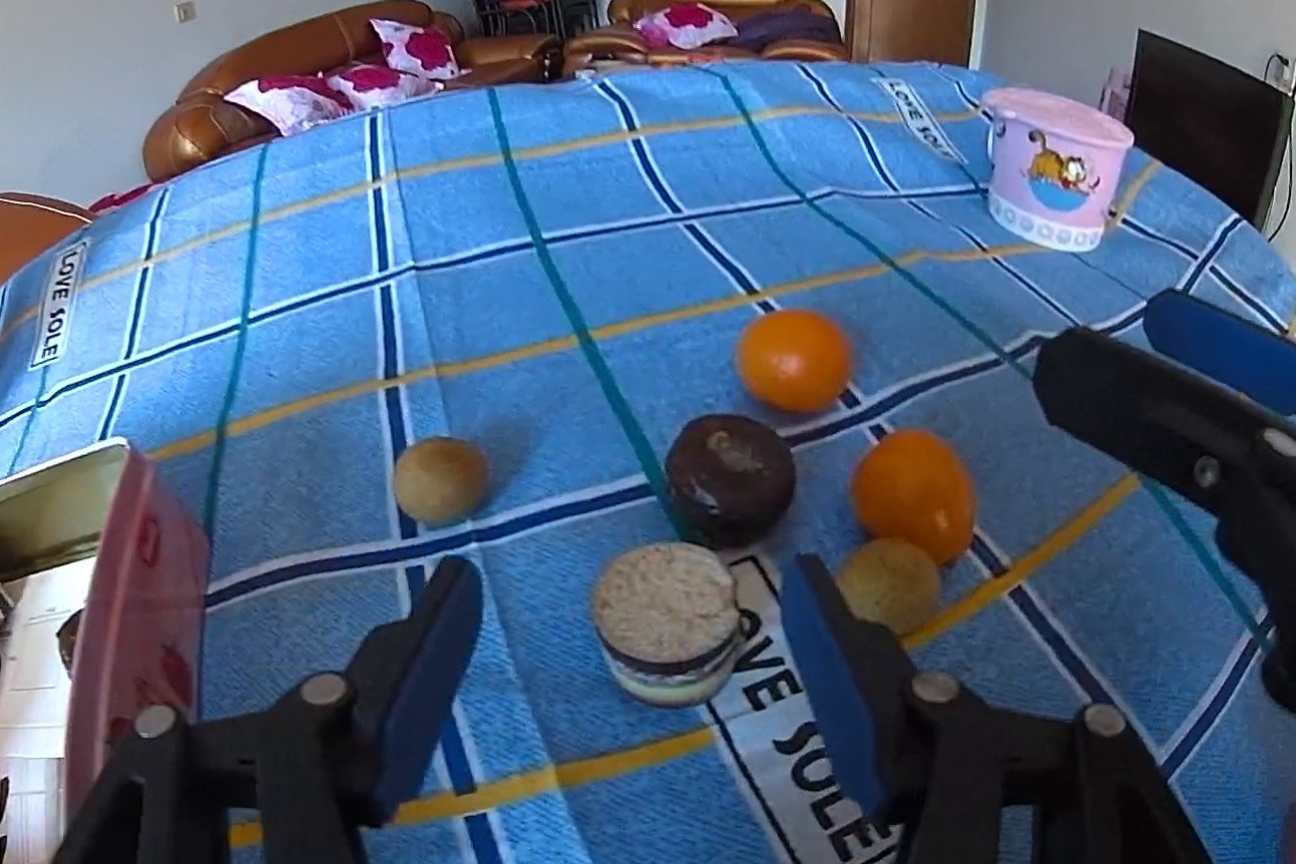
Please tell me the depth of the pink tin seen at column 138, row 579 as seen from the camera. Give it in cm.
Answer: 12.1 cm.
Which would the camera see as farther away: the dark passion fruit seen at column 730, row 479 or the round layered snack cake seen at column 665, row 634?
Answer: The dark passion fruit.
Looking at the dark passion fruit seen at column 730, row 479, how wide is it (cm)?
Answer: 3.6 cm.
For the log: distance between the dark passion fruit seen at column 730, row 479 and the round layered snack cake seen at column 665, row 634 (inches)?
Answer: 2.1 in.
